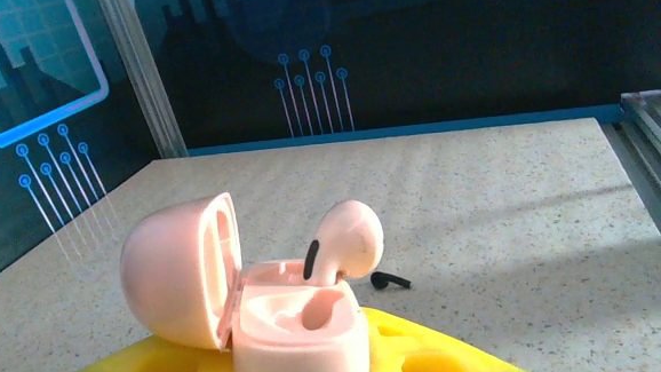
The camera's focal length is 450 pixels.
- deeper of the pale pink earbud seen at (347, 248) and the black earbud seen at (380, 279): The black earbud
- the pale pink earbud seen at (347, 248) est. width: 13 mm
